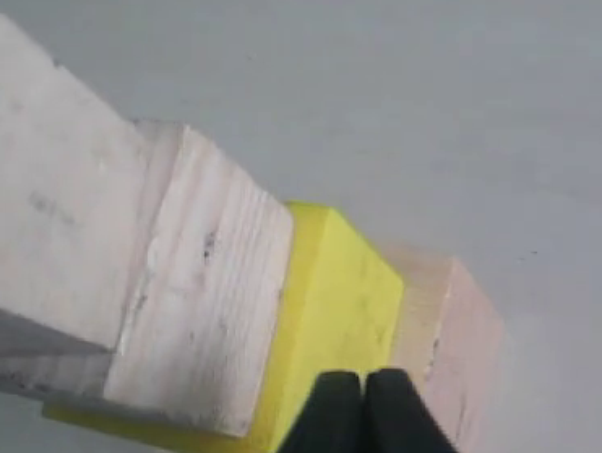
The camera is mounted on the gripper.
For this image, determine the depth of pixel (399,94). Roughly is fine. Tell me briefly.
The z-distance from the camera to pixel (399,94) is 34 cm.
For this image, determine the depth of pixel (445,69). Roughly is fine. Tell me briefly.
The z-distance from the camera to pixel (445,69) is 34 cm.
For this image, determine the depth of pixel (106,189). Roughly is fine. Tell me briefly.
The z-distance from the camera to pixel (106,189) is 13 cm.
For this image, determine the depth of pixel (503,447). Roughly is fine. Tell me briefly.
The z-distance from the camera to pixel (503,447) is 28 cm.
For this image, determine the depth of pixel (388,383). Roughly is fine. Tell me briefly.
The z-distance from the camera to pixel (388,383) is 11 cm.
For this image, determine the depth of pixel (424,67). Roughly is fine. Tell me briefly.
The z-distance from the camera to pixel (424,67) is 34 cm.
